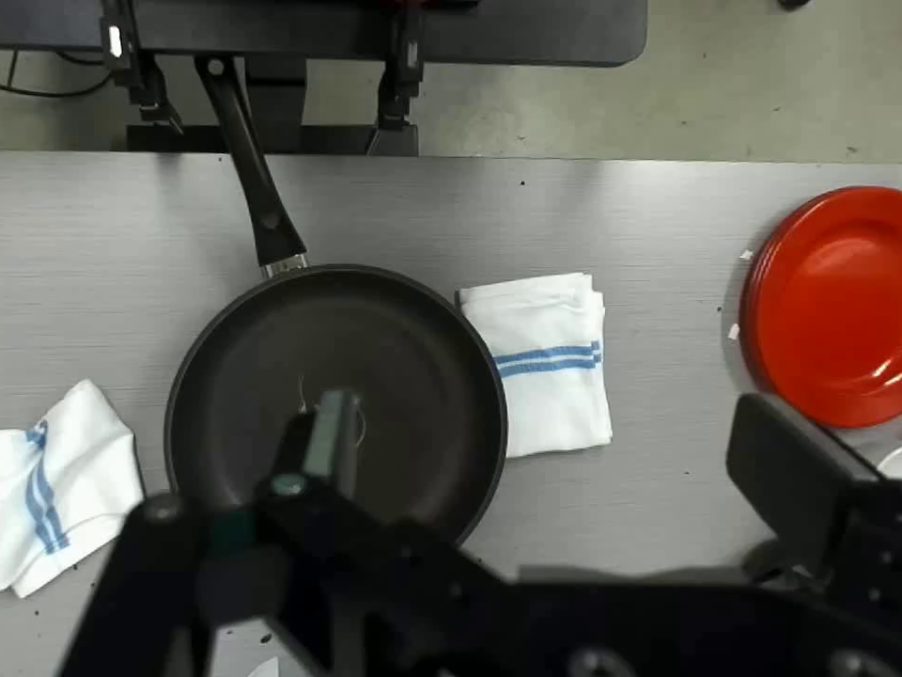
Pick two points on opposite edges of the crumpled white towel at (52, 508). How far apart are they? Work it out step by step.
Actual size ≈ 13.3 cm
Opposite edges: (19, 429), (76, 563)
Apparent size = √((76 − 19)² + (563 − 429)²) = 146 px
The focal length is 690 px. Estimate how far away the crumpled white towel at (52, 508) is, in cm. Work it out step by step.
Distance = focal length × actual size / apparent size = 690 × 13.3 / 146 = 62.9 cm
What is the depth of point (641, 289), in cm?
71.9
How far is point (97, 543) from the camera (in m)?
0.630
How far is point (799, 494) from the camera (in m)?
0.135
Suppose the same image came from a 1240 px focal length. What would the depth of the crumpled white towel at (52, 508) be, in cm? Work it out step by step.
Distance = focal length × actual size / apparent size = 1240 × 13.3 / 146 = 113.0 cm
